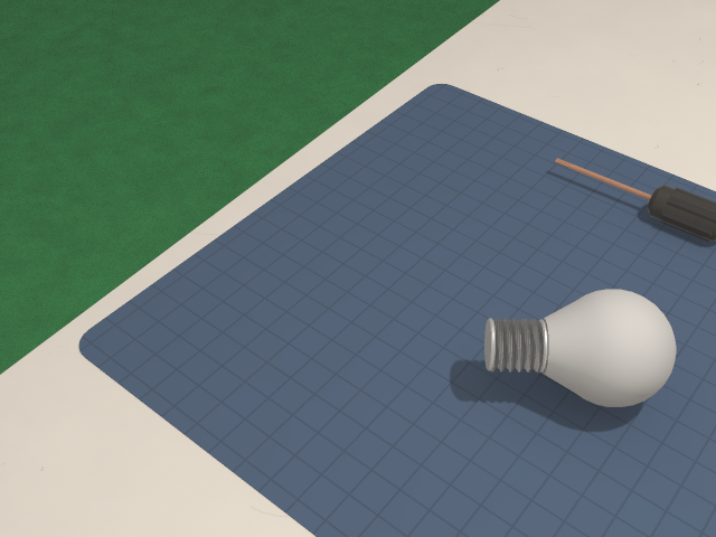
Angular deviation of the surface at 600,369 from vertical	23 degrees
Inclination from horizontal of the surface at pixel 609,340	39 degrees
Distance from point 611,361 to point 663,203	159mm
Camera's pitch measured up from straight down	46 degrees
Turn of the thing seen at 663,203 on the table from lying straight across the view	37 degrees
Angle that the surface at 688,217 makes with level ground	68 degrees
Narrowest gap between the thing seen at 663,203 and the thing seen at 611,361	102mm
